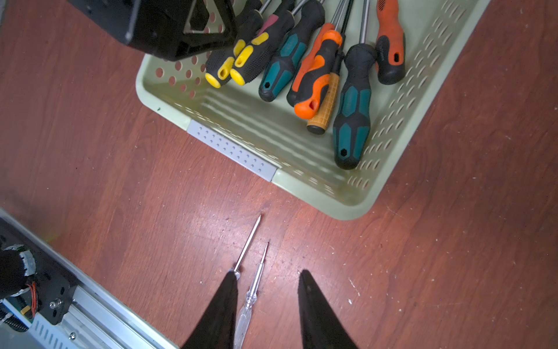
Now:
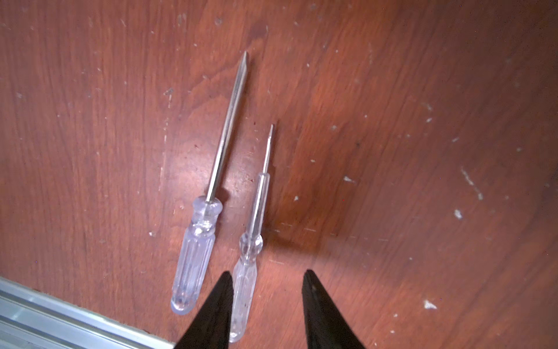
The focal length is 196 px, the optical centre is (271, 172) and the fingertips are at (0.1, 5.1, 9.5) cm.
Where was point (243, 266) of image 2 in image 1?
[245, 309]
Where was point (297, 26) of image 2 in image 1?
[281, 206]
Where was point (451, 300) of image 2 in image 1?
out of view
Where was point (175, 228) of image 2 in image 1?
[214, 281]
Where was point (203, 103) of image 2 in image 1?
[240, 226]
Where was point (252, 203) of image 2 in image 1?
[254, 276]
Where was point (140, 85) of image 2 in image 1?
[216, 213]
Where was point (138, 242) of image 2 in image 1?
[193, 285]
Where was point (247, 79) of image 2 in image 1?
[260, 221]
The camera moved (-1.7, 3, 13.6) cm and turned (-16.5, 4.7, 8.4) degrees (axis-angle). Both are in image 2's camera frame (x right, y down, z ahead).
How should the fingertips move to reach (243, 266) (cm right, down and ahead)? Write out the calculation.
Match in image 1: (245, 309)
Lens distortion: small, but non-square pixels can throw off triangulation
Depth by eye ≈ 11.6 cm
Right of the camera ≈ -1.6 cm
Down from the camera ≈ 5.2 cm
Offset = (right, down, depth) − fingertips = (-1.6, 5.2, 11.6) − (0.1, 5.1, 9.5) = (-1.7, 0.1, 2.1) cm
Is that point where the fingertips would close? no
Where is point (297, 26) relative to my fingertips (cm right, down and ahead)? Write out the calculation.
Match in image 1: (281, 206)
Lens distortion: small, but non-square pixels can throw off triangulation
Depth by eye ≈ 8.4 cm
Right of the camera ≈ 1.1 cm
Down from the camera ≈ -5.9 cm
Offset = (right, down, depth) − fingertips = (1.1, -5.9, 8.4) − (0.1, 5.1, 9.5) = (1.0, -11.0, -1.1) cm
Is that point where the fingertips would close? no
